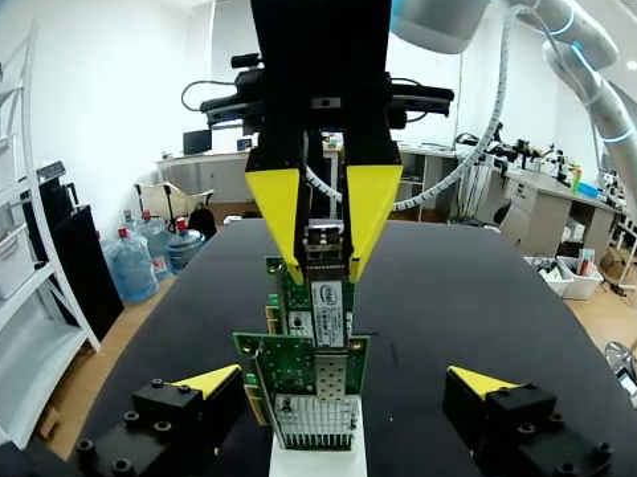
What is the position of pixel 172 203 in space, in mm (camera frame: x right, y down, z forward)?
(-1065, -277, 1833)

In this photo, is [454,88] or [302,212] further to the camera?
[454,88]

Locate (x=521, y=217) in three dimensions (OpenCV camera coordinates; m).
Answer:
(1.400, -0.183, 1.571)

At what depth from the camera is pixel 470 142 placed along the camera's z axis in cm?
207.8

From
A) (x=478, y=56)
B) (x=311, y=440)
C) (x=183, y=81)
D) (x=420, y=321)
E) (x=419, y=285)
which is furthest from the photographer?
(x=183, y=81)

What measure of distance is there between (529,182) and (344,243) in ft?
6.716

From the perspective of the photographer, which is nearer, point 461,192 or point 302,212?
point 302,212

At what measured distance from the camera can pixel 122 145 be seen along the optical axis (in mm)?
1857

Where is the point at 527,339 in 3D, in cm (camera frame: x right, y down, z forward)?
(28.5, 13.2, 28.3)

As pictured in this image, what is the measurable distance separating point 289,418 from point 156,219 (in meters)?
2.054

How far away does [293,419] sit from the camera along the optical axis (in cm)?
14.9

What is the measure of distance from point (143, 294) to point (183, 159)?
1.300m

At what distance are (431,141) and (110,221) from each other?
311.4cm

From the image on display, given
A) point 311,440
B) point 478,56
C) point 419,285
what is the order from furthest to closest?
point 478,56 → point 419,285 → point 311,440

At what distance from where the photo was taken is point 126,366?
25.9cm

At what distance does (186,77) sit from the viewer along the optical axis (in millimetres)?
2590

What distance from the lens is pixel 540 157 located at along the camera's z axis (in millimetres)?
1629

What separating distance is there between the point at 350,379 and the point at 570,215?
2539mm

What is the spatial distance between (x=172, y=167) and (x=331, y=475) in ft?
10.334

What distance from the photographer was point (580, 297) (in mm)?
1354

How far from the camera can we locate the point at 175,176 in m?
2.768

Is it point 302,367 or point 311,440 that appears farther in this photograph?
point 311,440

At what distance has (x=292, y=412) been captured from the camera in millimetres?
146
